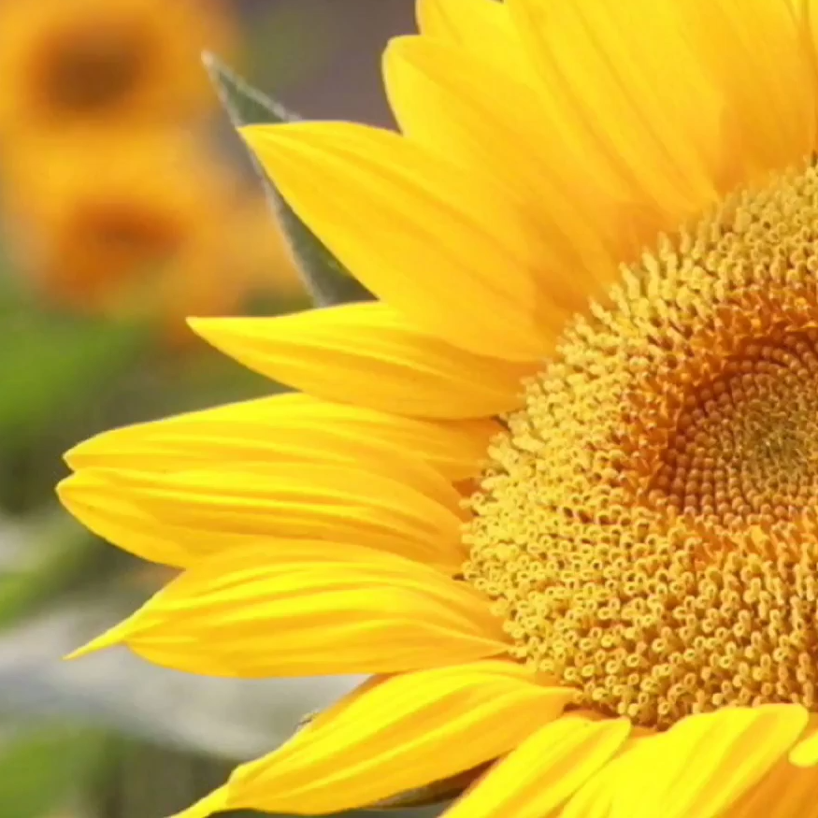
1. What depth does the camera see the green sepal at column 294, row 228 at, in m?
The camera is 0.439 m from the green sepal at column 294, row 228.
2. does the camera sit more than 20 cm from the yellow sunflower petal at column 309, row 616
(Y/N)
Y
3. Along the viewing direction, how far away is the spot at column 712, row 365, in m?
0.440 m.
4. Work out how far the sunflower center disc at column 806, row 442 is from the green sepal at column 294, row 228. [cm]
Looks like 7.9 cm.
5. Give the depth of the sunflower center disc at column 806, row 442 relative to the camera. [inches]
It's about 16.7 in away.
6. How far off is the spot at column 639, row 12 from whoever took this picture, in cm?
The spot at column 639, row 12 sits about 41.8 cm away.
